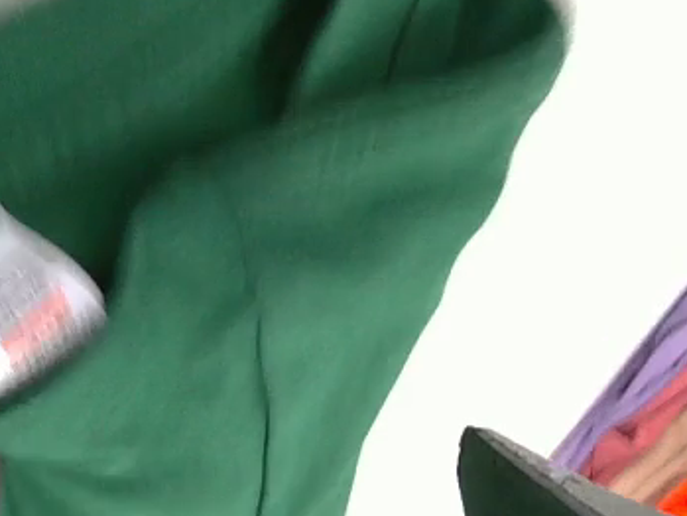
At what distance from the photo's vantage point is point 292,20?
0.16m

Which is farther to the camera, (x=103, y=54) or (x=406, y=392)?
(x=406, y=392)

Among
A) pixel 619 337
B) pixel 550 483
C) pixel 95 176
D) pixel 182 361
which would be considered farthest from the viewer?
pixel 619 337

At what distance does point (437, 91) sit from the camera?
0.19 m

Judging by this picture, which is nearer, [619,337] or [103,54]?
[103,54]

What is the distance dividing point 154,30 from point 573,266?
10.93 inches

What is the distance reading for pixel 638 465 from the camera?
566 millimetres

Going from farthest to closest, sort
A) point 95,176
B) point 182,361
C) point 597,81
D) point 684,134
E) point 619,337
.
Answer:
1. point 619,337
2. point 684,134
3. point 597,81
4. point 182,361
5. point 95,176

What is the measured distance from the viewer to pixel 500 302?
327 millimetres

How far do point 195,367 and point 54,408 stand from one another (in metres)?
0.04

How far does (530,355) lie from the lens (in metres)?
0.40

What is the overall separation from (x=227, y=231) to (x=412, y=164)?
0.05m

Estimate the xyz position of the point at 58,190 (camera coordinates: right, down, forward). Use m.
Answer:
(-0.049, -0.012, 0.130)

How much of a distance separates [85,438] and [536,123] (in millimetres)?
180

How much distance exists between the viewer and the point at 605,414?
58.1 centimetres

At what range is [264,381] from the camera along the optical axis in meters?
0.18

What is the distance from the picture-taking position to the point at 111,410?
14.5 centimetres

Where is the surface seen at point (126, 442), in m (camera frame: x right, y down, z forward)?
(-0.045, 0.038, 0.154)

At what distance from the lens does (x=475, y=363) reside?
344 mm

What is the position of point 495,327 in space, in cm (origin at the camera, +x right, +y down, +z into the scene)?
(6.3, 3.1, 33.7)

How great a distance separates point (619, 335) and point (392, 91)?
38.5cm

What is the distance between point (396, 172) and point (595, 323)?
0.31 m

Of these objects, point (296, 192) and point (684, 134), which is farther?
point (684, 134)
